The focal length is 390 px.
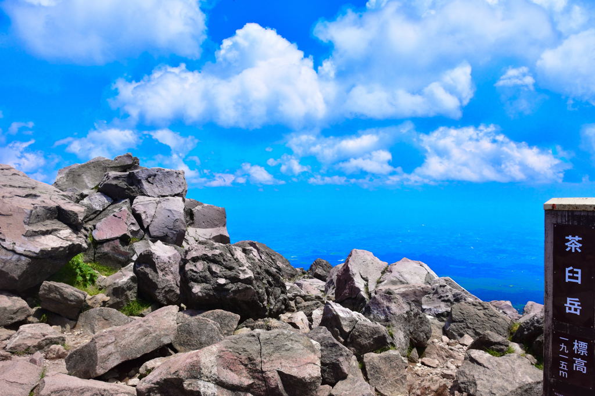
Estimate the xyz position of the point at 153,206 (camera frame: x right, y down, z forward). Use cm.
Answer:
(-665, 39, 1814)

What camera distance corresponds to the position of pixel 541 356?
9664 mm

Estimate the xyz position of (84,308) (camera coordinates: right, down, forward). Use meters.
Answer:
(-6.01, 3.12, 11.12)

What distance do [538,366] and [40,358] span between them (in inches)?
434

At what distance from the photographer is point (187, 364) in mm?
6672

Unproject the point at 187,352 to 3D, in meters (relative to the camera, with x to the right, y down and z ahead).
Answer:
(-2.15, 3.04, 7.73)

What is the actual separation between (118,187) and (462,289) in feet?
51.5

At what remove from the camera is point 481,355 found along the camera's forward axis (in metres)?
8.62

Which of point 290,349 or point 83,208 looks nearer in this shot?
point 290,349

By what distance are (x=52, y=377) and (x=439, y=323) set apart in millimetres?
10632

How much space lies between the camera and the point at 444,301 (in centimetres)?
1403

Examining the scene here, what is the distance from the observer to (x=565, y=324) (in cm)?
638

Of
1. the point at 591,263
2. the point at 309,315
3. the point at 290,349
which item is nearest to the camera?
the point at 591,263

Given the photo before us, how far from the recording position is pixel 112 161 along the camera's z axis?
68.8 ft

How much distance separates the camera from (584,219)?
6141 millimetres

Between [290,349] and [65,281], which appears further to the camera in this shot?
[65,281]

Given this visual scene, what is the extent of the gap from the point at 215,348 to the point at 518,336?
27.1ft

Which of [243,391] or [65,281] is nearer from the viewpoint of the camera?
[243,391]

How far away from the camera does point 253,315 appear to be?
10891 millimetres

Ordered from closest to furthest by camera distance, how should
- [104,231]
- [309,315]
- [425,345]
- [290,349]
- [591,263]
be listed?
[591,263] → [290,349] → [425,345] → [309,315] → [104,231]

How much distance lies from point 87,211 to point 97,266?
311 cm

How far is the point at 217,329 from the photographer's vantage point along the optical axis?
854 centimetres

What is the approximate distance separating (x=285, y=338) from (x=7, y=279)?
27.7 feet
